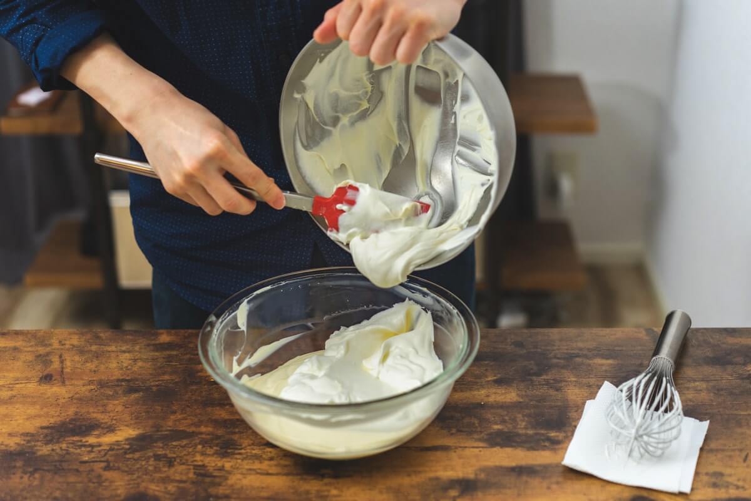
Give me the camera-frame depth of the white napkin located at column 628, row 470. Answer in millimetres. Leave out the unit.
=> 962
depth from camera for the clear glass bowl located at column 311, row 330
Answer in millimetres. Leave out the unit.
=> 1112
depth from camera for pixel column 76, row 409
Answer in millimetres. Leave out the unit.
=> 1040
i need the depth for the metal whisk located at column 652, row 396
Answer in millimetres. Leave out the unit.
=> 1038
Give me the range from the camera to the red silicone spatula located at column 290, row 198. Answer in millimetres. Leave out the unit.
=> 1060
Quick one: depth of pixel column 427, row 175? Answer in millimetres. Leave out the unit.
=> 1086
